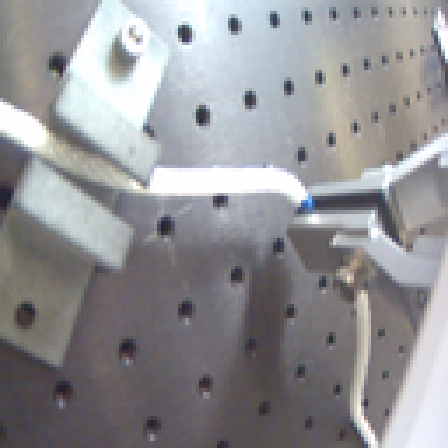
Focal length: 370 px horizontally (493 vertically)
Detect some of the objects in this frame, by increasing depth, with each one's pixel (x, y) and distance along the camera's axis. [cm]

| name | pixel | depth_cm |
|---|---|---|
| metal bracket | [54, 232] | 8.0 |
| metal bracket | [110, 85] | 11.1 |
| metal bracket | [327, 239] | 12.1 |

